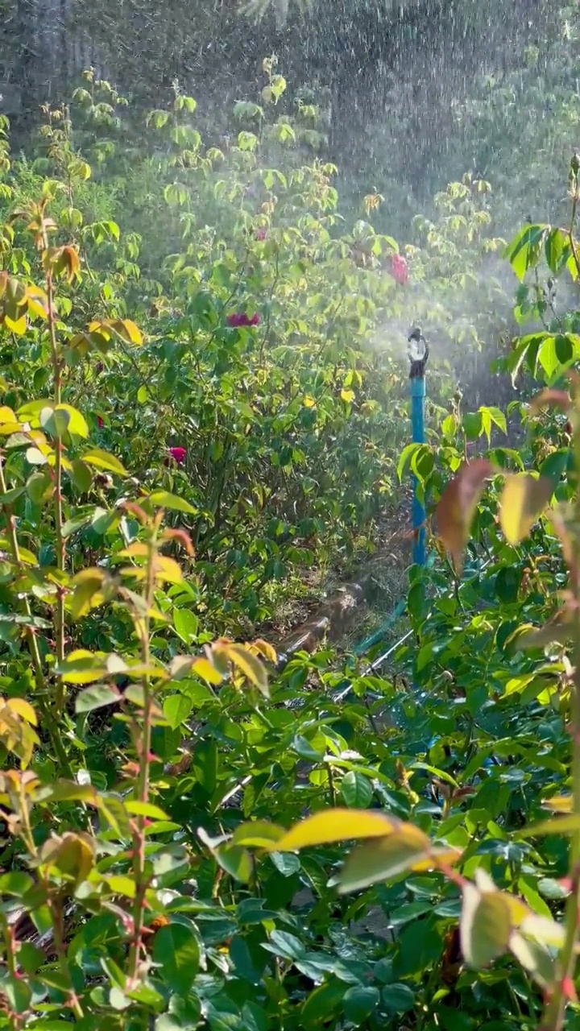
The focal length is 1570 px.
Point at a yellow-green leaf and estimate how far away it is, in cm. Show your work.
Pixel: (337, 828)
Edge pixels: (271, 846), (399, 820)
Size in pixels = √((399 − 271)² + (846 − 820)²) = 131 px
Actual size ≈ 5.4 cm
Depth = focal length × actual size / size in pixels = 1570 × 5.4 / 131 = 64.7 cm
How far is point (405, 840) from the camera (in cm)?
66.9
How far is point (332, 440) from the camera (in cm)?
468.0
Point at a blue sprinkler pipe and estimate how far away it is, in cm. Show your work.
Pixel: (417, 433)
Edge pixels: (417, 328), (417, 565)
Size in pixels = 565 − 328 = 237 px
Actual size ≈ 53.7 cm
Depth = focal length × actual size / size in pixels = 1570 × 53.7 / 237 = 355.7 cm
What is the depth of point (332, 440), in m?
4.680
